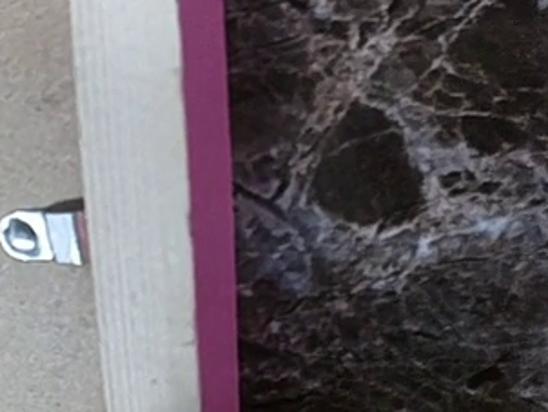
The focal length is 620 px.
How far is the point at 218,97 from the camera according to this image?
8.1 cm

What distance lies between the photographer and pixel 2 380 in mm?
100

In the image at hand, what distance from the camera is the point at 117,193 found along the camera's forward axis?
0.076 metres

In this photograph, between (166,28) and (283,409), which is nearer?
(166,28)

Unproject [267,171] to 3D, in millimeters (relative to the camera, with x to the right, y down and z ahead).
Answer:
(-1, -5, 90)

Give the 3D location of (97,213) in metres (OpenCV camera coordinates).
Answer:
(-0.022, 0.001, 0.077)

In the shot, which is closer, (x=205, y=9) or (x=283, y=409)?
(x=205, y=9)

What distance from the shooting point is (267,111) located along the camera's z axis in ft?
0.290

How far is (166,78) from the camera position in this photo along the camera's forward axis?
7.2cm

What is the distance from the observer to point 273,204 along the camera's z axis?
9.1 centimetres

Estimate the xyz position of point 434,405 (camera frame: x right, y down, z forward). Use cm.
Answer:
(2.6, 3.1, 9.3)

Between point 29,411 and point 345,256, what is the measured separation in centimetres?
6.1

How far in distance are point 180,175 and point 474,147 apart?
4.1cm

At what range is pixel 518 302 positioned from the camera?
0.087 m

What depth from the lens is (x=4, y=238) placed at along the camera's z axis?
0.302 feet

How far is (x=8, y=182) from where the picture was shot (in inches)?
3.61

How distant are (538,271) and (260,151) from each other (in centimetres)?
4.4

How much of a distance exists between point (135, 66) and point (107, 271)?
27mm

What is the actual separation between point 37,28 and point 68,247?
33mm
